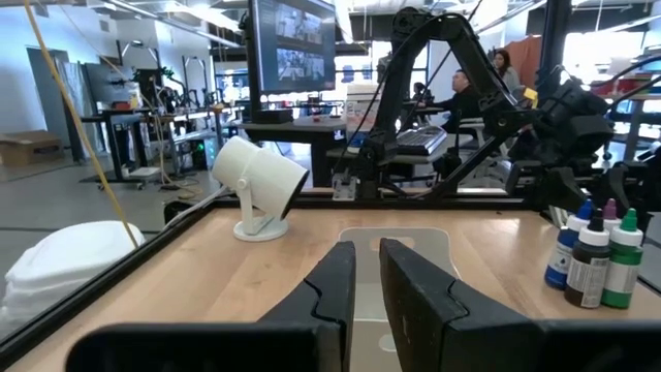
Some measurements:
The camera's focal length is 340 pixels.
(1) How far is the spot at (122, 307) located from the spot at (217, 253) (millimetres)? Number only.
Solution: 164
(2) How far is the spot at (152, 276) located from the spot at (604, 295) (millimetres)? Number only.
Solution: 613
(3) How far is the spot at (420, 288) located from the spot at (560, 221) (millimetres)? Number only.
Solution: 707
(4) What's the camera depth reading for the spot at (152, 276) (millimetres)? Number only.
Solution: 505
